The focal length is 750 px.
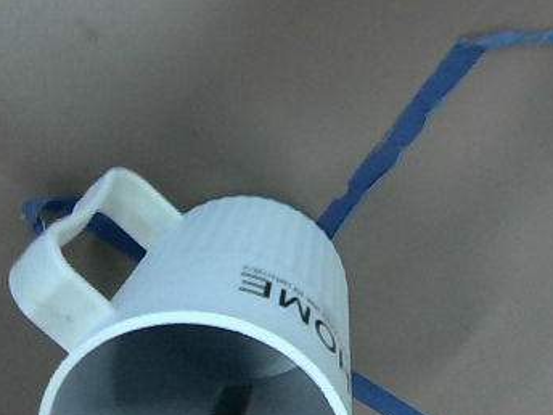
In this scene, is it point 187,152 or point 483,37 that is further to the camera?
point 187,152

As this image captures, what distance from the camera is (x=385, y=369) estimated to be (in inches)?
13.40

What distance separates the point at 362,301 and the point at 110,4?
0.535ft

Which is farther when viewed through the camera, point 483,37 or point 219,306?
point 483,37

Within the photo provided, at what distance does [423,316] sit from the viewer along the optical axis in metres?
0.331

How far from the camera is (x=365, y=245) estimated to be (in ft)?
1.054

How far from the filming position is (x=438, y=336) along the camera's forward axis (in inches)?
13.14

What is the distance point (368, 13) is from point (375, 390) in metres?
0.168

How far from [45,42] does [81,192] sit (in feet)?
0.207

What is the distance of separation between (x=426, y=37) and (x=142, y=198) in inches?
5.26

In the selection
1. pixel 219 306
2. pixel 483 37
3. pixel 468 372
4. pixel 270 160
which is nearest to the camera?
pixel 219 306

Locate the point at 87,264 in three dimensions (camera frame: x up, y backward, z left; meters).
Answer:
(-0.024, -0.331, 0.080)

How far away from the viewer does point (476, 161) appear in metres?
0.307

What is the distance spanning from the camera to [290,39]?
297 mm

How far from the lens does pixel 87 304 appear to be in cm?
24.1

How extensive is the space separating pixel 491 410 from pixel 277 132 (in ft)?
0.537

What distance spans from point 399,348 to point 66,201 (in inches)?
6.22

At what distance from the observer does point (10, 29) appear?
304 millimetres

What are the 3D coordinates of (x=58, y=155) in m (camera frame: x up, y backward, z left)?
(0.022, -0.319, 0.090)

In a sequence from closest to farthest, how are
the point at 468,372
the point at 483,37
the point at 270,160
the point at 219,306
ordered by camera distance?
the point at 219,306 → the point at 483,37 → the point at 270,160 → the point at 468,372

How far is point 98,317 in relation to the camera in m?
0.240

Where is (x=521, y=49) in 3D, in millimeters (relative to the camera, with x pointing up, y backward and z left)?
(64, -291, -99)

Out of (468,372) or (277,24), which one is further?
(468,372)
